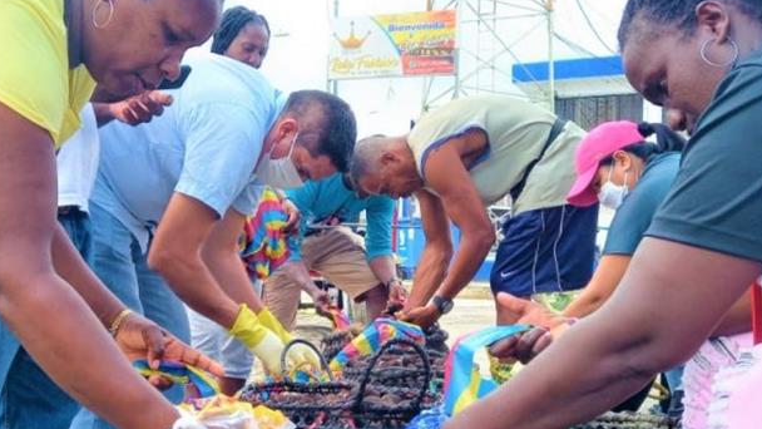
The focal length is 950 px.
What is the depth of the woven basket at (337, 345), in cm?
423.8
